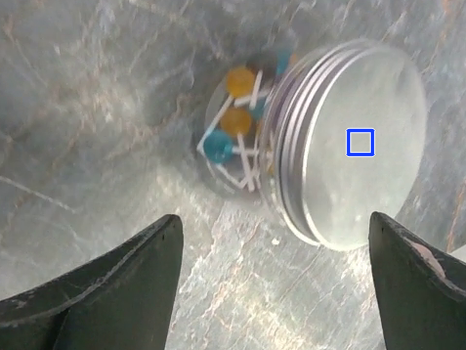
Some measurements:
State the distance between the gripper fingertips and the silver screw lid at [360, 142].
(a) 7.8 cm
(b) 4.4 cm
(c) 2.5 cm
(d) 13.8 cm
b
